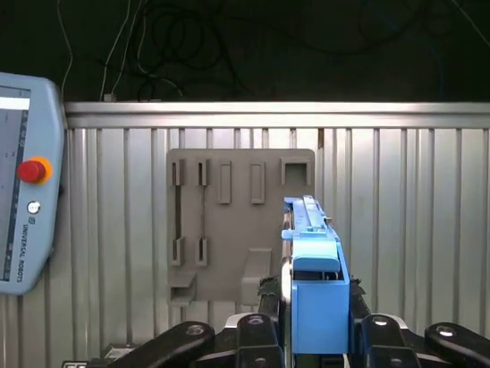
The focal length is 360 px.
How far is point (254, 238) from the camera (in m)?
0.500
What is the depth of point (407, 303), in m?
0.513
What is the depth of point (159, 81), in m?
1.339
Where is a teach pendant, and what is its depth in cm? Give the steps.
Position in the image: (27, 198)
Edge pixels: (32, 77), (32, 286)
Apparent span = 286 − 77 = 209 px
Real span ≈ 28.2 cm
Distance from the camera = focal length × real span / apparent span = 360 × 28.2 / 209 = 48.6 cm
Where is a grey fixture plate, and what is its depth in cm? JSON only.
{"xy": [224, 235], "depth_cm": 50.1}
